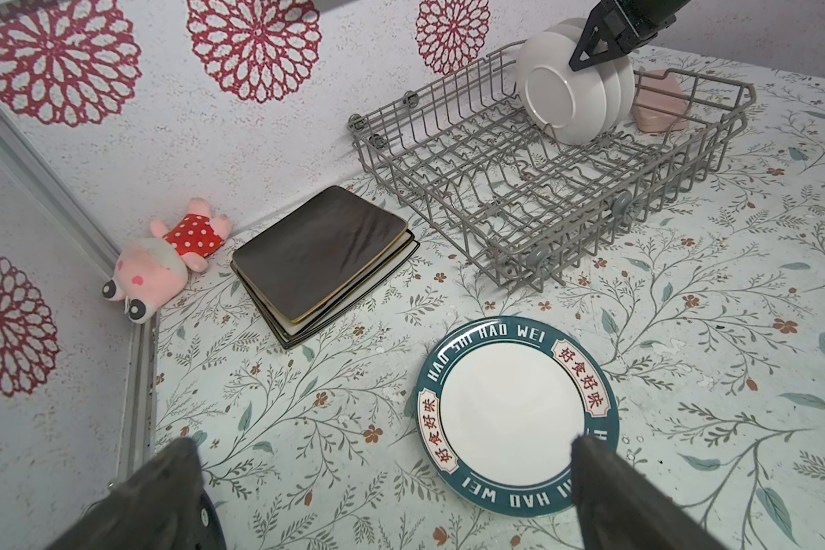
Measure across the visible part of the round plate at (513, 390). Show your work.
Actual span ≈ 17.8 cm
Edge pixels: (453, 488), (571, 337)
Apparent span = √((571 − 453)² + (488 − 337)²) = 192 px
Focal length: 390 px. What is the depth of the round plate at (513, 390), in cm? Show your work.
Depth = focal length × actual span / apparent span = 390 × 17.8 / 192 = 36.2 cm
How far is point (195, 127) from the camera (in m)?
0.656
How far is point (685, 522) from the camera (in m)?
0.060
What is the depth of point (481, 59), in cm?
81.9
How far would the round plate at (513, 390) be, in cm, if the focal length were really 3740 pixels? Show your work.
Depth = focal length × actual span / apparent span = 3740 × 17.8 / 192 = 346.7 cm
